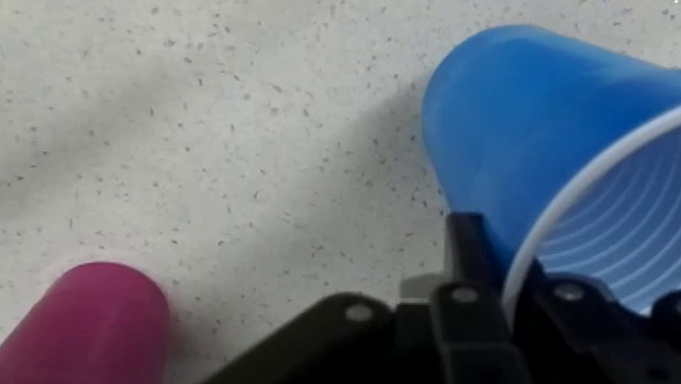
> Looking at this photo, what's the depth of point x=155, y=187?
31.6 cm
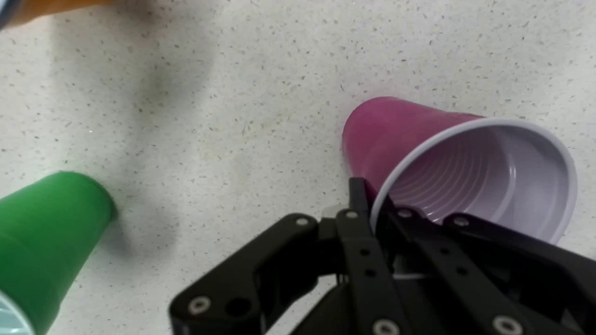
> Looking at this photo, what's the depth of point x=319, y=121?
24.2 cm
